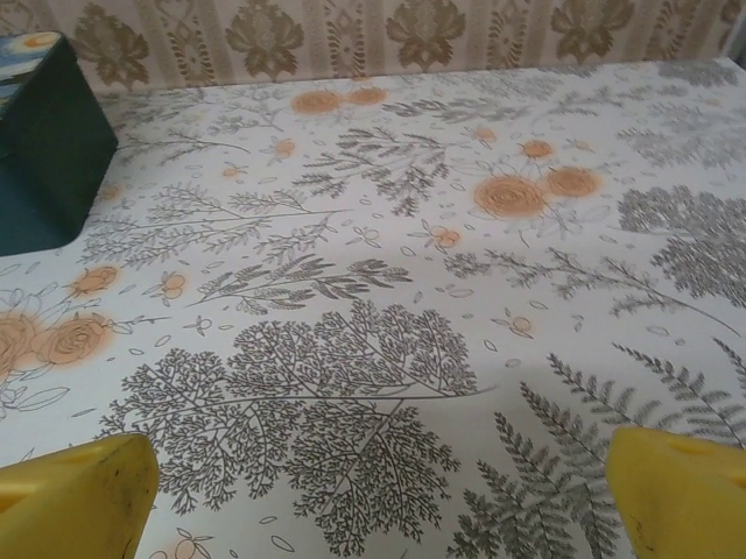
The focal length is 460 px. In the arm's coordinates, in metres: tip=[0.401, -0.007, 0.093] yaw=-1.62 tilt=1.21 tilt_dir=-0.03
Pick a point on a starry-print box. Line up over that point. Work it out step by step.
Starry-print box: at (58, 140)
Where the gripper would land: (395, 551)
Error right in the picture ≈ -0.184 m
Error up in the picture ≈ 0.202 m
Picture right, in the arm's axes = (cos(yaw), sin(yaw)) = (cos(-1.62), sin(-1.62)) = (-0.049, -0.999)
Picture up, in the arm's axes = (-sin(yaw), cos(yaw)) = (0.999, -0.049)
Move = error right * picture right + error up * picture up = -0.184 * (-0.049, -0.999) + 0.202 * (0.999, -0.049) = (0.211, 0.174) m
New position = tip + move = (0.401, -0.007) + (0.211, 0.174) = (0.612, 0.167) m
Length of the move = sqrt(0.211^2 + 0.174^2) = 0.273 m
Already lined up (within 0.02 m)? 0.273 >= 0.02, so no
